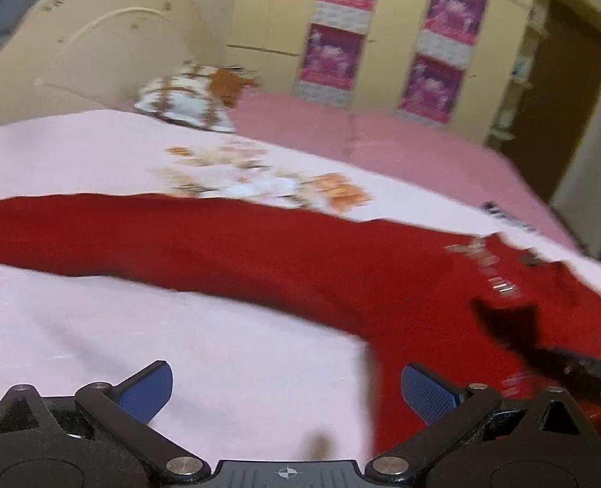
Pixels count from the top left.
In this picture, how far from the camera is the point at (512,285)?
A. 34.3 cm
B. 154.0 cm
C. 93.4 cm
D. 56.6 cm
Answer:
A
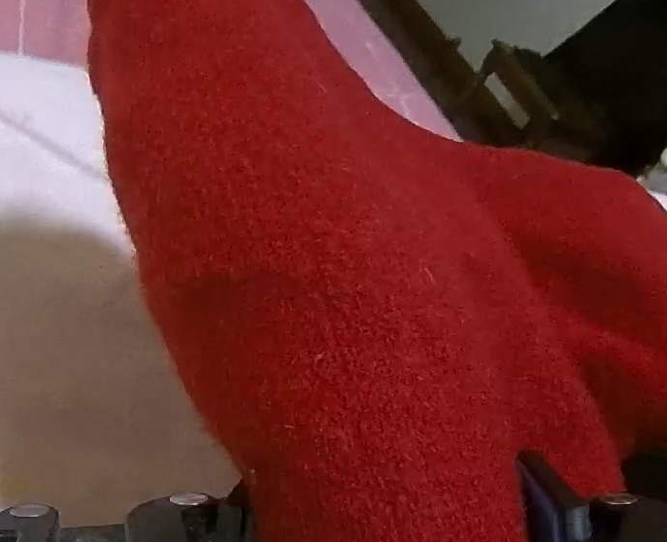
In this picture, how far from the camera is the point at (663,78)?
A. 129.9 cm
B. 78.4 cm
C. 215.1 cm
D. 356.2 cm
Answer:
C
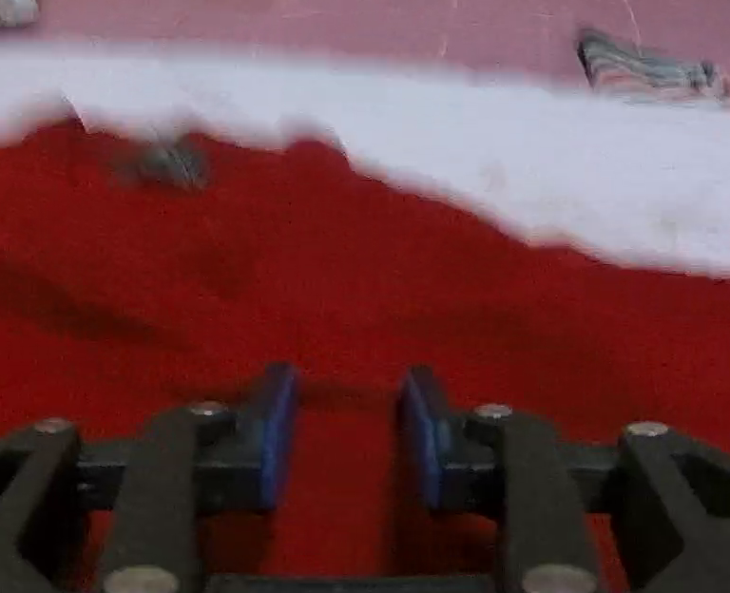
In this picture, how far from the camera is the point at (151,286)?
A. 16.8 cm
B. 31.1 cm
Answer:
A
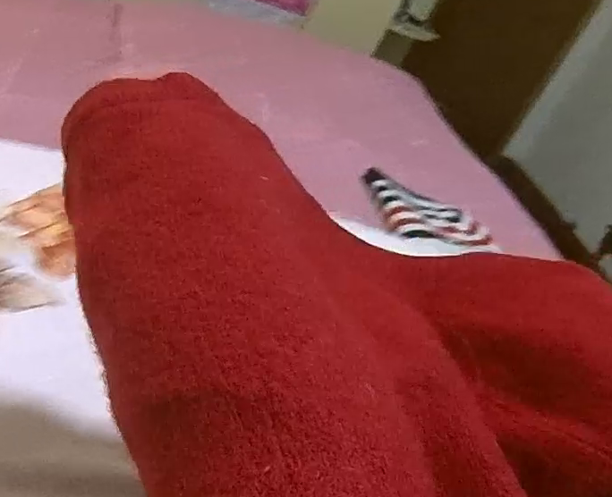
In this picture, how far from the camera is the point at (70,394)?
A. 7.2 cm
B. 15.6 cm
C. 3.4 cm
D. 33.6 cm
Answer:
D
